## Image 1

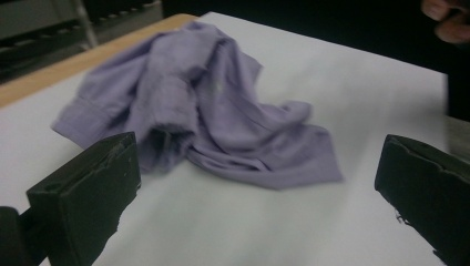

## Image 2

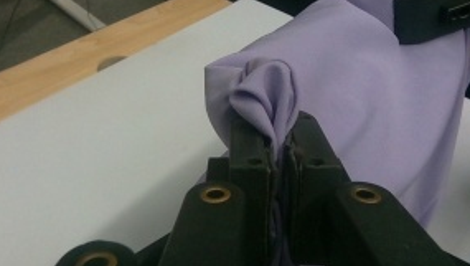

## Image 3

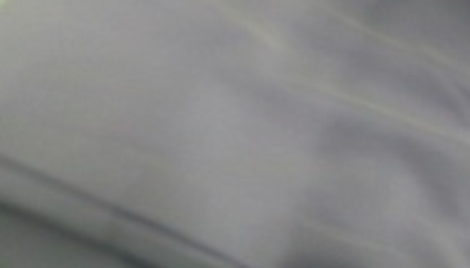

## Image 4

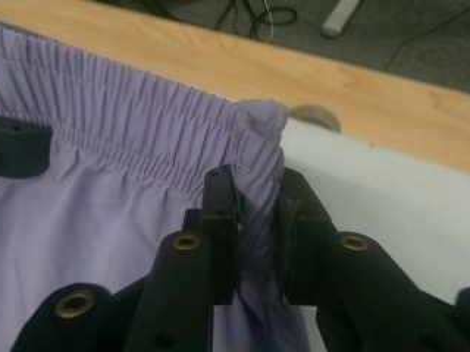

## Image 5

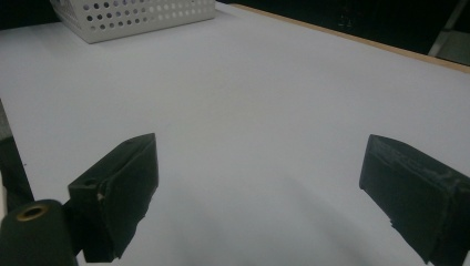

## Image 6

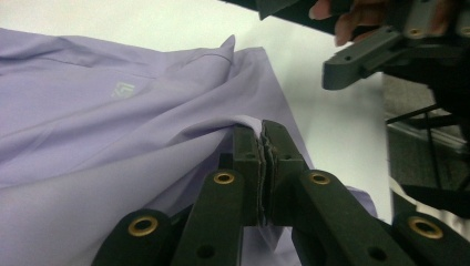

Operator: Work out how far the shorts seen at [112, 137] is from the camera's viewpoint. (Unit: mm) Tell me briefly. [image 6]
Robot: 211 mm or so.
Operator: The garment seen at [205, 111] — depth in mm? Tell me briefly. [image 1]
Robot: The camera is 246 mm from the garment seen at [205, 111].
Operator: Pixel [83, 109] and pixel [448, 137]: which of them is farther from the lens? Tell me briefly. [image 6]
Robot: Pixel [448, 137] is the more distant one.
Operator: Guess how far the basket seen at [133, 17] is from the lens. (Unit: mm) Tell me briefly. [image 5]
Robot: 412 mm from the camera.
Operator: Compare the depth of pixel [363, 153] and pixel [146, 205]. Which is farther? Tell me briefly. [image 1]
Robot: It would be pixel [363, 153].
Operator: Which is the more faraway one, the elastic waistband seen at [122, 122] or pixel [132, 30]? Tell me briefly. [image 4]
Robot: That's pixel [132, 30].
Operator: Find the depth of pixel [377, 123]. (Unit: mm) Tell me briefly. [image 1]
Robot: Its depth is about 318 mm.
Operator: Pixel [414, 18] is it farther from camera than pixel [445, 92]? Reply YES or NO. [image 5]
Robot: YES.
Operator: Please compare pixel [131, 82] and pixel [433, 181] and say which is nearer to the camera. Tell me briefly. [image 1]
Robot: Pixel [433, 181] is in front.
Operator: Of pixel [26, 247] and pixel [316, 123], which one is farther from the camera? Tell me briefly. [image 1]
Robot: That would be pixel [316, 123].
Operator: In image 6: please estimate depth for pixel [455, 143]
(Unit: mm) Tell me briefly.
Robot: 1101 mm.
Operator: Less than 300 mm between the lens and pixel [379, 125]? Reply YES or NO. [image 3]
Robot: YES.
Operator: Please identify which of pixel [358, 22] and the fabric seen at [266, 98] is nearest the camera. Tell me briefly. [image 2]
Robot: The fabric seen at [266, 98] sits closer.
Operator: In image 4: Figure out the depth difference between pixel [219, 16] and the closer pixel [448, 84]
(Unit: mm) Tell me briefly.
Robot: by 271 mm
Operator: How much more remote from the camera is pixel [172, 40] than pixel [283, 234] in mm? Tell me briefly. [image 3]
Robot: Roughly 32 mm farther from the camera.
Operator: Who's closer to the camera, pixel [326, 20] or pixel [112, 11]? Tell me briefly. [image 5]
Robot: Pixel [112, 11] is the nearer one.
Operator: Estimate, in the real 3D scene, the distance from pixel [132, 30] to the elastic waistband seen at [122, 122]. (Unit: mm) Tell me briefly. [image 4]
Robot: That's roughly 294 mm.
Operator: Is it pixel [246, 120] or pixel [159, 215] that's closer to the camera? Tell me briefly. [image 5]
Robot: Pixel [159, 215] sits closer.
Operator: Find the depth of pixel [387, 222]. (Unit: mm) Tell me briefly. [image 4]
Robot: I'd estimate 206 mm.
